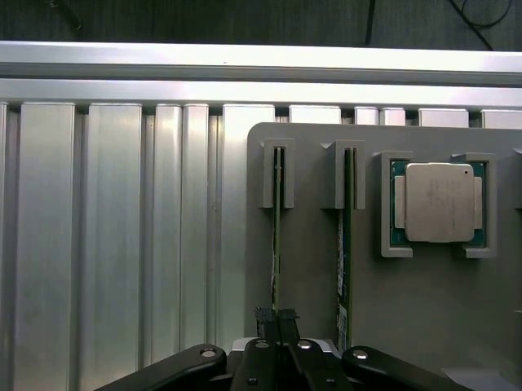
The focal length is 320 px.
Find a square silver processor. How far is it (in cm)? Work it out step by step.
Pixel: (440, 203)
Endpoints: (440, 163), (440, 242)
Size in pixels = 242 − 163 = 79 px
True size ≈ 4.3 cm
Depth = focal length × true size / size in pixels = 320 × 4.3 / 79 = 17.4 cm
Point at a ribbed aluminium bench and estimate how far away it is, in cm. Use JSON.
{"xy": [107, 245], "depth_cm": 18.8}
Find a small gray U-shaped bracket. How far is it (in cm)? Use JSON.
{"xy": [277, 174], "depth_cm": 16.2}
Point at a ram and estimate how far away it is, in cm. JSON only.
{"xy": [276, 236], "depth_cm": 16.0}
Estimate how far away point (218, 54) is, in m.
0.194
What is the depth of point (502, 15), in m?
1.093
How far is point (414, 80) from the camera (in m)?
0.200
